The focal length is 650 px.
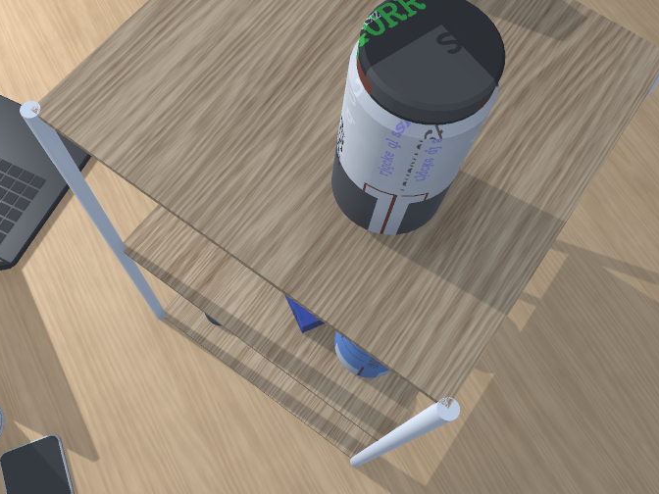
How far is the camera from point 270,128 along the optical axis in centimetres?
42.1

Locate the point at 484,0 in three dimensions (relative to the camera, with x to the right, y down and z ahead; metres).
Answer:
(0.112, -0.178, 0.472)

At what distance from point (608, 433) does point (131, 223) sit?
0.702 m

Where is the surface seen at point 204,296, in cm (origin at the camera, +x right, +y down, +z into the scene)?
(-12.1, 4.8, 62.7)

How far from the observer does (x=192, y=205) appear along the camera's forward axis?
1.303 feet

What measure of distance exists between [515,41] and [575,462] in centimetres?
59.3

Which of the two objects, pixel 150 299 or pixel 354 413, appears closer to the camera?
pixel 354 413

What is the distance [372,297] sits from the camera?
15.10 inches

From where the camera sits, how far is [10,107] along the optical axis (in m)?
0.956

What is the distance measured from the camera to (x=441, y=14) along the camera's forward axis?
0.291 m

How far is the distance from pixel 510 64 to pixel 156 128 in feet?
0.802

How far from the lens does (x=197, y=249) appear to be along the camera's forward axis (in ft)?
2.114

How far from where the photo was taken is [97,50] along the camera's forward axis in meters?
0.434

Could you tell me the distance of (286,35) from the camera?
1.473 ft

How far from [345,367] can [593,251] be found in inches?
20.26
